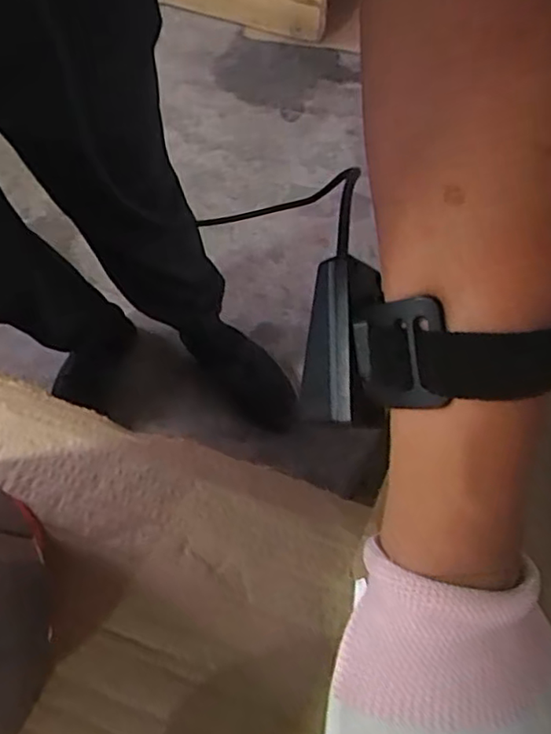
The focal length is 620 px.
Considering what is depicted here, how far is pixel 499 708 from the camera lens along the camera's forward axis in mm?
202

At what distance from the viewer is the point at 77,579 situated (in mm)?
308

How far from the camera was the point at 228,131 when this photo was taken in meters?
1.420

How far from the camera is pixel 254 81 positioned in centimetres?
144.6

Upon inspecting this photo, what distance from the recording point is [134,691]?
0.287 m

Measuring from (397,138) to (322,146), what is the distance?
123.5 centimetres

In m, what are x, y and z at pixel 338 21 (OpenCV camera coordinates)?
(0.146, -0.803, 1.418)

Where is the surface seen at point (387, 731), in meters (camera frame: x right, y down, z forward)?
(0.035, 0.116, 0.199)

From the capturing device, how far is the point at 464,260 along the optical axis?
7.58 inches

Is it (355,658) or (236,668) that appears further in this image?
(236,668)

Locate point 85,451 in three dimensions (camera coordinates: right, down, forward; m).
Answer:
(-0.102, 0.045, 0.331)

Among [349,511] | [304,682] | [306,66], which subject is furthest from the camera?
[306,66]

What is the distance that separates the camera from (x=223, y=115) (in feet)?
4.692

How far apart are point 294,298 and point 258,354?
0.149 m

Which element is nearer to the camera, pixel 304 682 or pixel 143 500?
pixel 304 682

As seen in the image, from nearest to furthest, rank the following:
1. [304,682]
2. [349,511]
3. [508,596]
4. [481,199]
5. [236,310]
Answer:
[481,199], [508,596], [304,682], [349,511], [236,310]

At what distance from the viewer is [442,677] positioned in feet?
0.657

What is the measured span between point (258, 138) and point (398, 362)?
1301 mm

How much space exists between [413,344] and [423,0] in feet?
0.341

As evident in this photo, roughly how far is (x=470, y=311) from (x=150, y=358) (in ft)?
3.776

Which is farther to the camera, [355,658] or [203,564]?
[203,564]

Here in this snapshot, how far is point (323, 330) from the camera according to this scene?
25.8 cm

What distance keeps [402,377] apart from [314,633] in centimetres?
14.9
